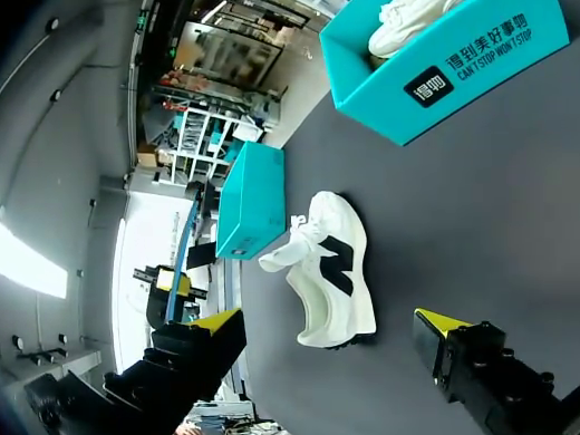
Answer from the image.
[request] Depth-wise, which is further back, the surface at column 513, row 116 or the surface at column 187, row 162?
[reply] surface at column 187, row 162
[request] Work out how far the surface at column 184, row 158 is from the camera's viewpoint. (in metres) Leave out the unit.
[reply] 4.36
[request] Estimate the distance from the camera to the surface at column 393, row 79. (in metres) Leave out the unit.
[reply] 0.23
